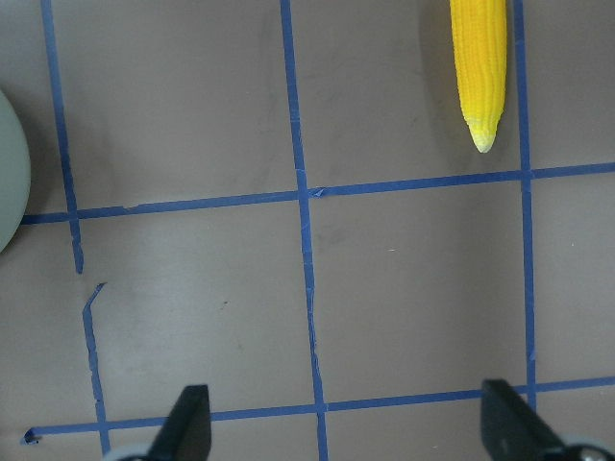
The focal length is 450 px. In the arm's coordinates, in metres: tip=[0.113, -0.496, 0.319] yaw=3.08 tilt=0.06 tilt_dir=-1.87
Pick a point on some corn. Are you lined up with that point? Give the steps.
Corn: at (477, 19)
Spot straight below the gripper: (319, 272)
Gap right in the picture ≈ 0.150 m
Gap up in the picture ≈ 0.240 m
Picture right, in the arm's axes = (cos(yaw), sin(yaw)) = (cos(3.08), sin(3.08)) = (-0.998, 0.062)
Picture up, in the arm's axes = (-sin(yaw), cos(yaw)) = (-0.062, -0.998)
Move = gap right × picture right + gap up × picture up = 0.150 × (-0.998, 0.062) + 0.240 × (-0.062, -0.998) = (-0.165, -0.230) m
Target = tip + move = (0.113, -0.496) + (-0.165, -0.230) = (-0.052, -0.726) m
Distance to move = √((-0.165)² + (-0.230)²) = 0.283 m
Lined up (within 0.02 m)? 0.283 ≥ 0.02, so no
